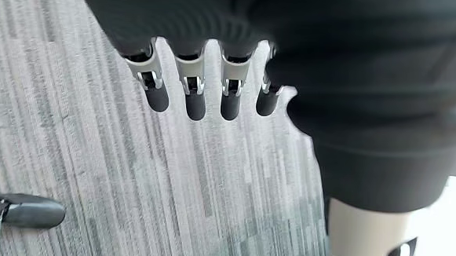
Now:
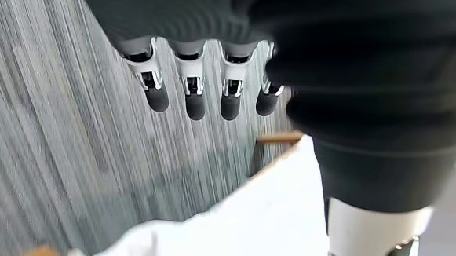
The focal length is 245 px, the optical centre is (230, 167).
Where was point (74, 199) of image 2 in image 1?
[184, 238]
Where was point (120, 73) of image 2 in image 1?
[230, 129]
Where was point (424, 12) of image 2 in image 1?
on the gripper
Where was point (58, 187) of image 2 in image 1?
[174, 227]
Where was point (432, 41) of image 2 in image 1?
on the gripper
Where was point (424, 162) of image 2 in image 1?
on the gripper
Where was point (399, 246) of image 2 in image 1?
on the gripper
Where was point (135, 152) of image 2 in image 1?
[234, 198]
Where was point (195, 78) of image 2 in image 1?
on the gripper
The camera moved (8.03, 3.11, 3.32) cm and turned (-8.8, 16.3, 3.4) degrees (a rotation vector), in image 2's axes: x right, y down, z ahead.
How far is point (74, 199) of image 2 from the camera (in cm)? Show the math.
Match in image 1: (184, 238)
Lens distortion: small
Without the rotation = (184, 238) rotated by (8.8, -16.3, -3.4) degrees = (112, 208)
Disparity in x = 112 - 74 = 38 px
Pixels from centre = 112 - 230 = -118 px
Depth = (focal length * move right - pixels from centre * move ahead) / disparity = (245 * 8.03 - (-118) * 3.32) / 38 = (1967.35 - (-391.76)) / 38 = 2359.11 / 38 = 62.1 cm
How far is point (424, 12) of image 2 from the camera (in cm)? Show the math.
Match in image 1: it moves with the camera, so can't triangulate
Depth: about 4.9 cm
